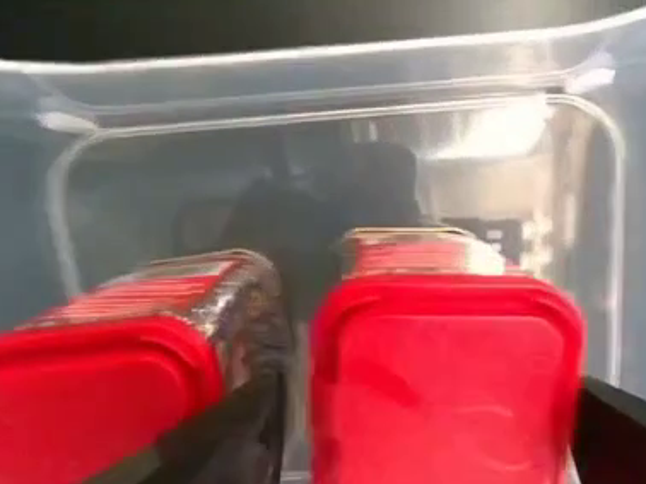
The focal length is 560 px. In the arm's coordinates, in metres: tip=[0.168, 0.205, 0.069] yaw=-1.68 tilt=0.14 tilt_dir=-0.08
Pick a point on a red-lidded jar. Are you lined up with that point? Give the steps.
Red-lidded jar: pixel (446, 426)
Where the gripper would land: (430, 396)
Error right in the picture ≈ 0.002 m
Error up in the picture ≈ 0.000 m
Picture right, in the arm's axes = (cos(yaw), sin(yaw)) = (cos(-1.68), sin(-1.68)) = (-0.109, -0.994)
Picture up, in the arm's axes = (-sin(yaw), cos(yaw)) = (0.994, -0.109)
Move = error right × picture right + error up × picture up = 0.002 × (-0.109, -0.994) + 0.000 × (0.994, -0.109) = (0.000, -0.002) m
New position = tip + move = (0.168, 0.205) + (0.000, -0.002) = (0.168, 0.203) m
Distance to move = √(0.000² + (-0.002)²) = 0.002 m
Lined up (within 0.02 m)? 0.002 < 0.02, so yes
